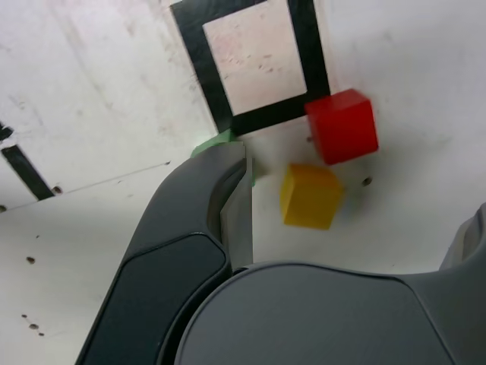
Query: What gripper opening do I need for the yellow cube seen at (310, 196)? Round it.
Result: approx. 6 cm
Query: Range to the red cube seen at (342, 126)? Round it.
Result: approx. 21 cm
